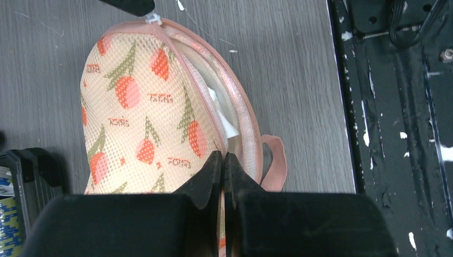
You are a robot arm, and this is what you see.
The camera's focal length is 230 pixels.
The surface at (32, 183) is 2 in above the work surface.
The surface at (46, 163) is 1 in above the work surface.
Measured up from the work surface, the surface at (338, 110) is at 0 in.
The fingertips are 3 in off the work surface.
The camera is 9 in above the work surface.
